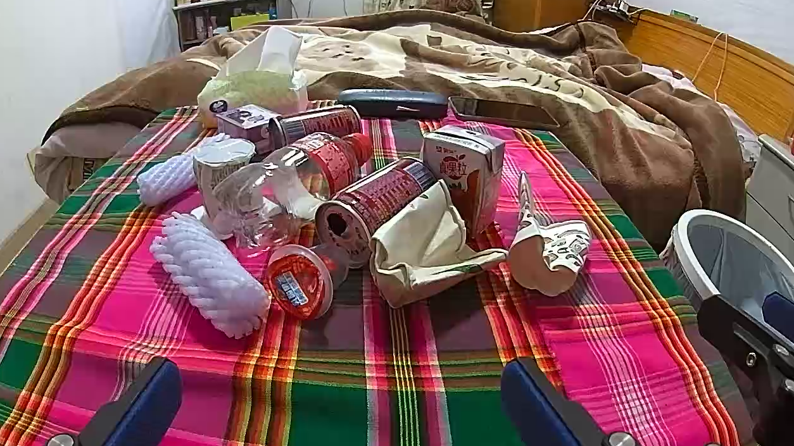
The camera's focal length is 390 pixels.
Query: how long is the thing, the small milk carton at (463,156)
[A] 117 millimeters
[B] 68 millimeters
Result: [B] 68 millimeters
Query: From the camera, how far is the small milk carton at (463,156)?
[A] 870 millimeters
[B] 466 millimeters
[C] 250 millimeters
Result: [C] 250 millimeters
